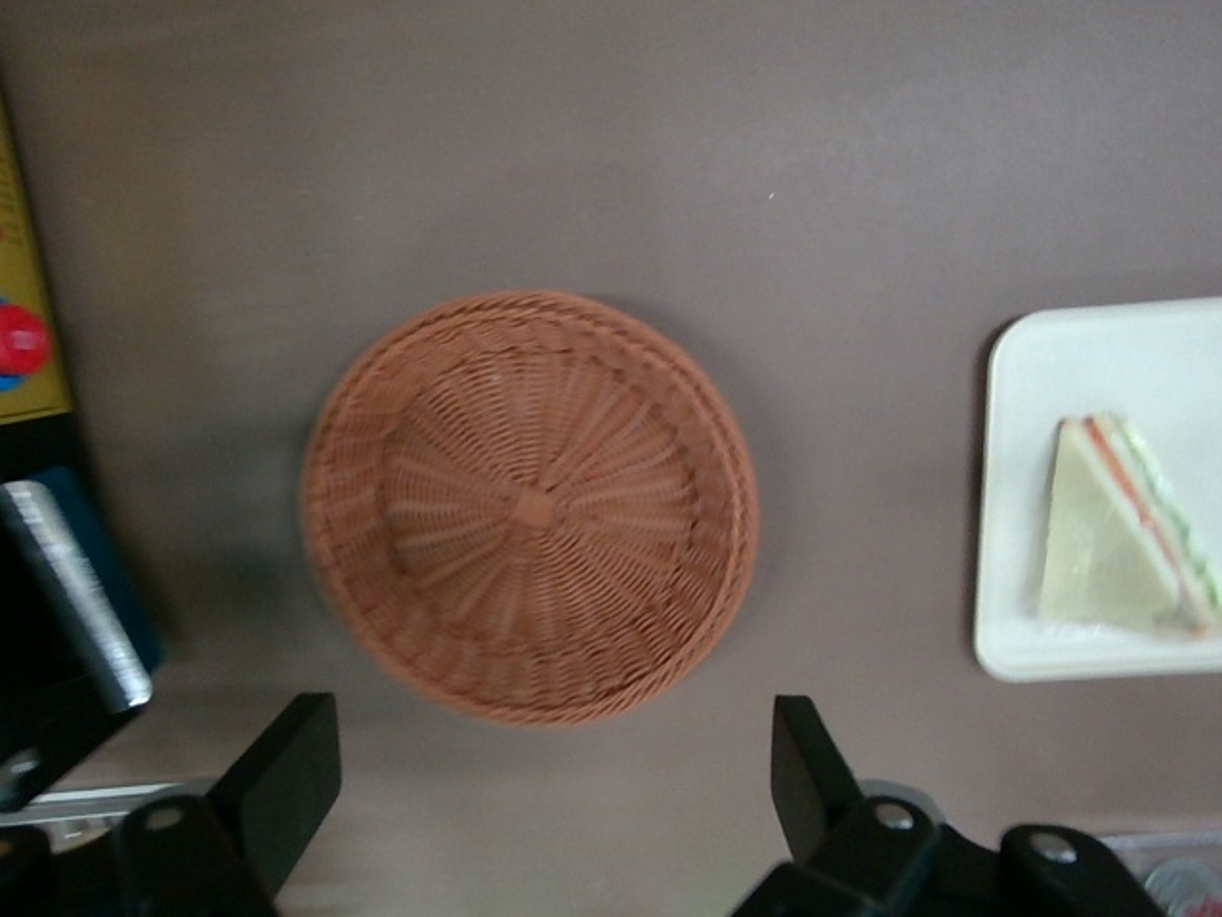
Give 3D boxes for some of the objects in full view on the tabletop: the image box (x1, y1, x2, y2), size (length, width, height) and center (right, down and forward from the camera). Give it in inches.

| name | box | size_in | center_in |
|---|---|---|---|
| brown wicker basket | [304, 292, 758, 724] | [11.1, 11.1, 2.3] | [-2.0, 1.5, 19.6] |

